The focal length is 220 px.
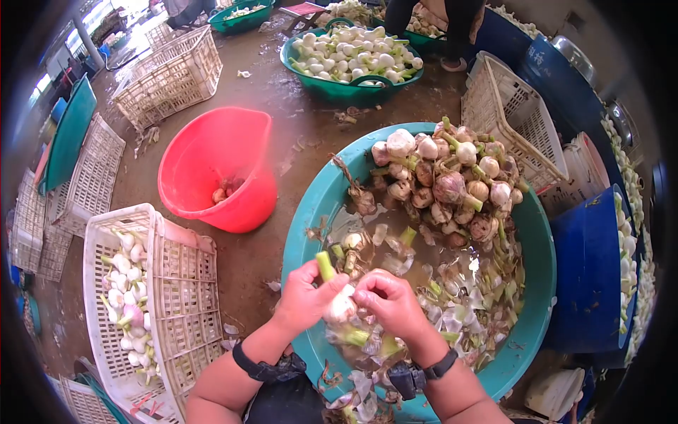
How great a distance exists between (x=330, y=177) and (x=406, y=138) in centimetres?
17.1

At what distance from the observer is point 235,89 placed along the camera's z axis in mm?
812

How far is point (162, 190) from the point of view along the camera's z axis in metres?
0.350

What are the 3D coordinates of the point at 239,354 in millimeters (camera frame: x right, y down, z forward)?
(-129, 188, 226)

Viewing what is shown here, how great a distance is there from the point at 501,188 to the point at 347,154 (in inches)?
13.27

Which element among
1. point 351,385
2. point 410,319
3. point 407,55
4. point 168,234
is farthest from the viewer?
point 407,55

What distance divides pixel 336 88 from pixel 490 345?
0.909 m

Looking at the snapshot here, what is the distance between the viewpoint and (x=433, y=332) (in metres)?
0.234

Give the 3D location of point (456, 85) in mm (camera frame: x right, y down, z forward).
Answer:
(688, -733, 932)

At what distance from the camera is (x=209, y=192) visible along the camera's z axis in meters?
0.573

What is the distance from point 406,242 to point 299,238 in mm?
258

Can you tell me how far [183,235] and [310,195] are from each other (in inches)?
12.71

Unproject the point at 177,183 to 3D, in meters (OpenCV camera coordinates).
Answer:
(-0.393, -0.078, 0.431)

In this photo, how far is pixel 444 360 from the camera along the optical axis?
0.220m

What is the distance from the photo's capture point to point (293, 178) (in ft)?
2.132

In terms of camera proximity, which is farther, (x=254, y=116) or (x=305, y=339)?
(x=254, y=116)

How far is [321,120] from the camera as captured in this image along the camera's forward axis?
2.421 ft

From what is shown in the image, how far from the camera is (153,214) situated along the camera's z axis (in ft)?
0.995

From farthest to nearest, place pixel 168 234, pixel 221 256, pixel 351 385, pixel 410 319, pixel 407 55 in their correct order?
pixel 407 55, pixel 221 256, pixel 168 234, pixel 351 385, pixel 410 319

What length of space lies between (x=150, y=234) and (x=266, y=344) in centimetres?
29.2

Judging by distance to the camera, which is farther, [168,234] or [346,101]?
[346,101]

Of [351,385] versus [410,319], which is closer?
[410,319]

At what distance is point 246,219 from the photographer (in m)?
0.472
